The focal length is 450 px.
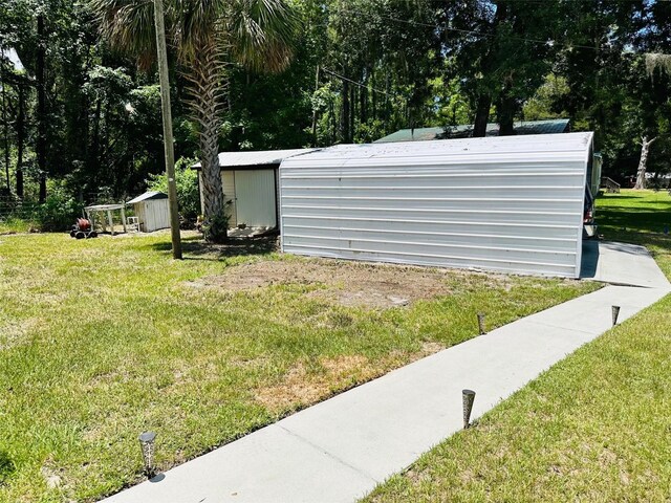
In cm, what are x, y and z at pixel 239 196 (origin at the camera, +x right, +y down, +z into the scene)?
(-312, -179, 1458)

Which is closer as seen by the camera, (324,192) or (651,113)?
(324,192)

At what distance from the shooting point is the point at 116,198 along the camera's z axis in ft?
66.5

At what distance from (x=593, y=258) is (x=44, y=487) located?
9.99 m

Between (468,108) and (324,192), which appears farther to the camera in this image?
(468,108)

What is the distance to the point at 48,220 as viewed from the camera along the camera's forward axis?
15375 mm

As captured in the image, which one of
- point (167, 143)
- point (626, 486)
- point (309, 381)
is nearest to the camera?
point (626, 486)

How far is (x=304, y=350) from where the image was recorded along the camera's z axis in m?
4.71

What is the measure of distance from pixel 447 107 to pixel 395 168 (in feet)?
82.4

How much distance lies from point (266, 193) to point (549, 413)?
11573 mm

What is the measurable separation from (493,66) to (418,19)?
9.81ft

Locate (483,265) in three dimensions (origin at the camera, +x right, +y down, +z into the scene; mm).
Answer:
(2843, 271, 8594)

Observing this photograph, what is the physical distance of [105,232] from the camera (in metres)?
14.6

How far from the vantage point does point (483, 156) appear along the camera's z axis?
838cm

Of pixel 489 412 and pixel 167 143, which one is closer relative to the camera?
pixel 489 412

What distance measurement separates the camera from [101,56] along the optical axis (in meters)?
19.5

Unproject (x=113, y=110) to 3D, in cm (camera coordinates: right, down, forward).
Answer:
(-1014, -645, 2050)

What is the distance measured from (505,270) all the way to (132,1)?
9.58 metres

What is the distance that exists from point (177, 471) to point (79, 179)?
19608 mm

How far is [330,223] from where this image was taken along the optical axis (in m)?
10.3

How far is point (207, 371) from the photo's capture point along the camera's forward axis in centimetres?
420

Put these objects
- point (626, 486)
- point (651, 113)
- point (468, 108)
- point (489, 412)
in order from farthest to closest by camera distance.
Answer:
point (468, 108)
point (651, 113)
point (489, 412)
point (626, 486)

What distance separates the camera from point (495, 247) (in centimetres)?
841
